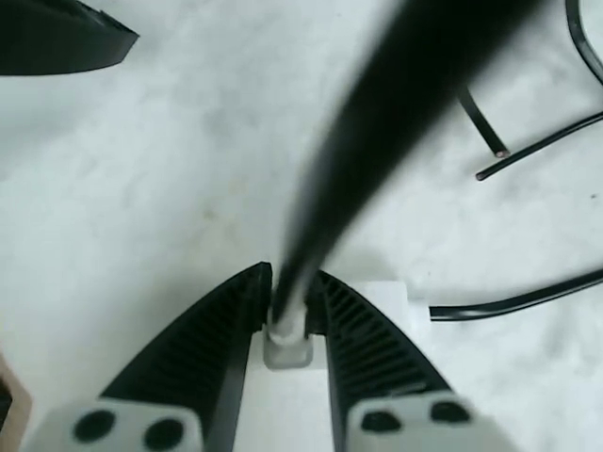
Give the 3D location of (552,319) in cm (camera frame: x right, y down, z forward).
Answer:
(9.2, 3.6, 15.5)

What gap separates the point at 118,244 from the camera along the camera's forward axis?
0.169m

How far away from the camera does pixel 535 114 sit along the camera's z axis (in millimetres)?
173

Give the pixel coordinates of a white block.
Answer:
(381,298)

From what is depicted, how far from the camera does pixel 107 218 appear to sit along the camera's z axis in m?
0.172

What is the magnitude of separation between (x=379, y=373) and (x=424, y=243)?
0.278 ft

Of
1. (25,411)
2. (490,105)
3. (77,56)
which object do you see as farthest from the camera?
(490,105)

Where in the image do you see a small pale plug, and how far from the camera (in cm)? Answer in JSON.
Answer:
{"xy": [286, 330], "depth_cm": 12.2}

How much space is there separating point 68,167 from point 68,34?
8.8 cm

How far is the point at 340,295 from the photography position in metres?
0.121

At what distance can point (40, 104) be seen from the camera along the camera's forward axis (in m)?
0.185

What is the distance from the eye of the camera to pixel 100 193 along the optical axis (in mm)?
174

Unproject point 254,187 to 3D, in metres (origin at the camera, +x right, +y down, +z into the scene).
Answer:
(-0.017, -0.013, 0.172)

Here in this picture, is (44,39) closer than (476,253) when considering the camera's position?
Yes

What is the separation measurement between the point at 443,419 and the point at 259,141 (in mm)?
129

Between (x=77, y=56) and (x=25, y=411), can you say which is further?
(x=25, y=411)

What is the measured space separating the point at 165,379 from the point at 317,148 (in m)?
0.113

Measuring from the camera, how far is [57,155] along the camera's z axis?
17.9cm

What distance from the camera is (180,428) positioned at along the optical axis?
0.235ft
